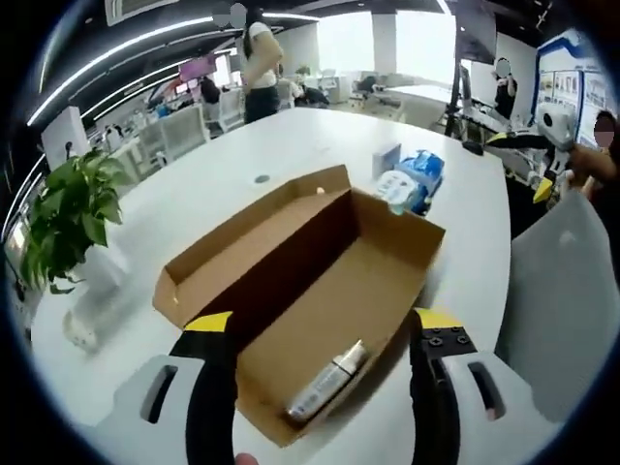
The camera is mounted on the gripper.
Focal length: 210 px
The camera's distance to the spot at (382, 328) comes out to 230 mm.
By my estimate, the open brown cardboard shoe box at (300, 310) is 259 mm from the camera.
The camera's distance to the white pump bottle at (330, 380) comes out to 169 mm.
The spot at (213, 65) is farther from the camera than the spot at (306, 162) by 1590 mm.
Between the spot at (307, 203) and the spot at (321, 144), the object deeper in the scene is the spot at (321, 144).
